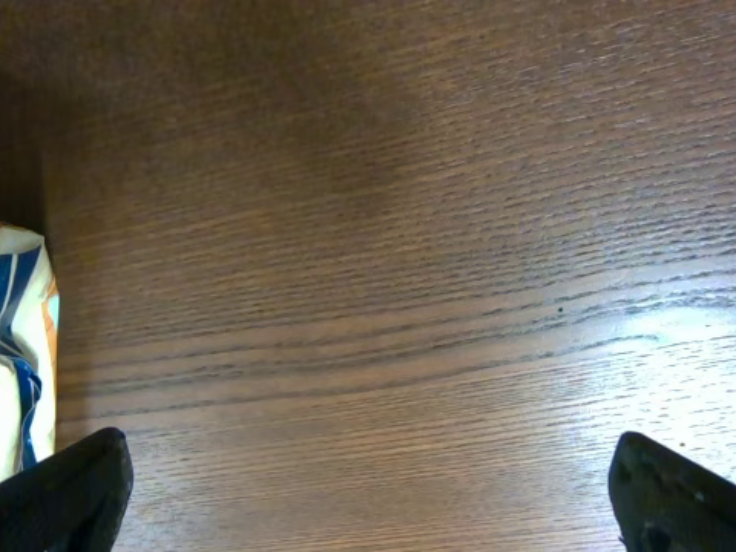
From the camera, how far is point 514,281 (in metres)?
0.159

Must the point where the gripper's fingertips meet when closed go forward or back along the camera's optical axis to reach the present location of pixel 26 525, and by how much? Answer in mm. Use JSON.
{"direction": "back", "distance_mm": 27}

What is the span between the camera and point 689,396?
166mm

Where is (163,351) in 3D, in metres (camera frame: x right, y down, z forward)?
(-0.073, 0.027, 0.177)

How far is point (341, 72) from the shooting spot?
0.144 meters

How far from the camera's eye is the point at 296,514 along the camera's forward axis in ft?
0.638

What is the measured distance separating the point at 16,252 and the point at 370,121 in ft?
0.377

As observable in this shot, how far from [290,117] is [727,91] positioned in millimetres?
125

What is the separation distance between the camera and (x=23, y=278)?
152 mm

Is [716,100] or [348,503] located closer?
[716,100]

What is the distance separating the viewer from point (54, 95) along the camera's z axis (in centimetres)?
15.2

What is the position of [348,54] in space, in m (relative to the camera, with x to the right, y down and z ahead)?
(-0.005, -0.064, 0.142)

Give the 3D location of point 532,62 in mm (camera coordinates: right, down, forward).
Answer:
(47, -60, 140)

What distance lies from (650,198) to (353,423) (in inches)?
4.82

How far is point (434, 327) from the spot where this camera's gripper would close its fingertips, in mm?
76

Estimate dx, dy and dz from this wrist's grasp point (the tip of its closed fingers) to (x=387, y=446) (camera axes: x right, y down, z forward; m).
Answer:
(0.007, 0.028, 0.087)

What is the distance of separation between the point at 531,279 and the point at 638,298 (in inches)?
1.36

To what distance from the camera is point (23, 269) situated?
0.500ft

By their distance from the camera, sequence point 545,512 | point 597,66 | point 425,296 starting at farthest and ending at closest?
point 545,512 > point 425,296 > point 597,66

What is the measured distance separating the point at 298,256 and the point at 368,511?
0.104 meters

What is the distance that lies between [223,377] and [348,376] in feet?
0.149

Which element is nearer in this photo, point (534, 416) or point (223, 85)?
point (223, 85)

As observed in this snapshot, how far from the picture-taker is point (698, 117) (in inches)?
5.53

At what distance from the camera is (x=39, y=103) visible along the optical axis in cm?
15.3

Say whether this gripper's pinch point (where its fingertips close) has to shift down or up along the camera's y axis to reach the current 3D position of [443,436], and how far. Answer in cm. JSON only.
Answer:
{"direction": "down", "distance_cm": 2.3}

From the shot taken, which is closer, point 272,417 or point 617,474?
point 617,474

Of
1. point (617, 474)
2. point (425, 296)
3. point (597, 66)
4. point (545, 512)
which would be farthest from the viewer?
point (545, 512)
